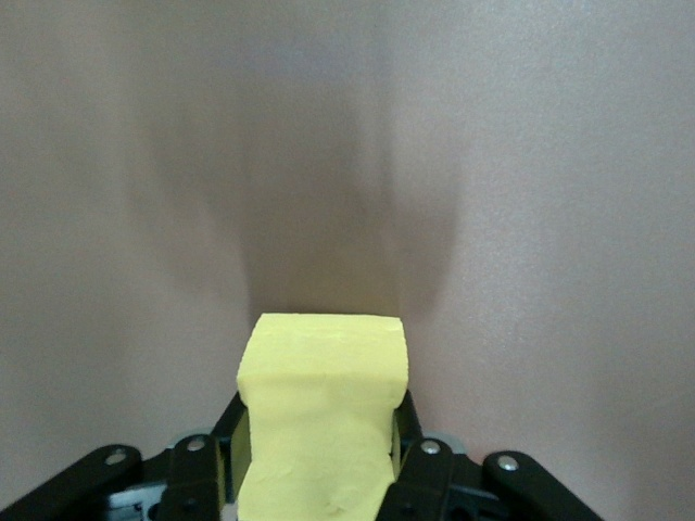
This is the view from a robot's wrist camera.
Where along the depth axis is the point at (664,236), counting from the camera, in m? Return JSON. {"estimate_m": 0.166}
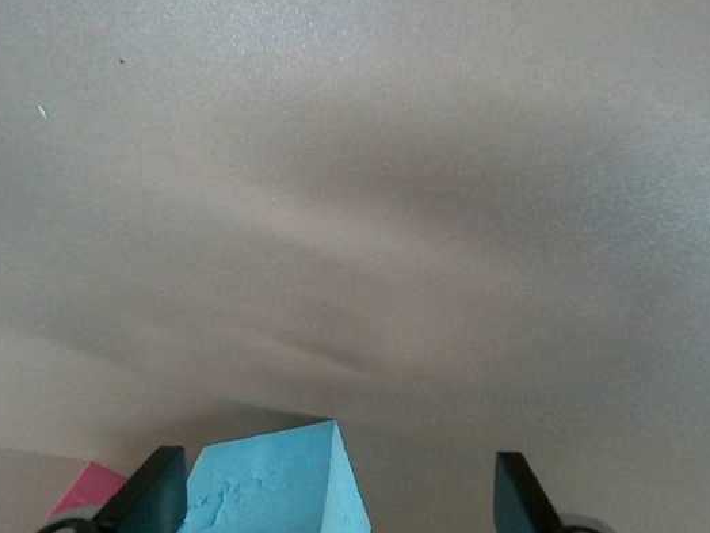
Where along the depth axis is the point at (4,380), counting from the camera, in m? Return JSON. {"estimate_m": 0.218}
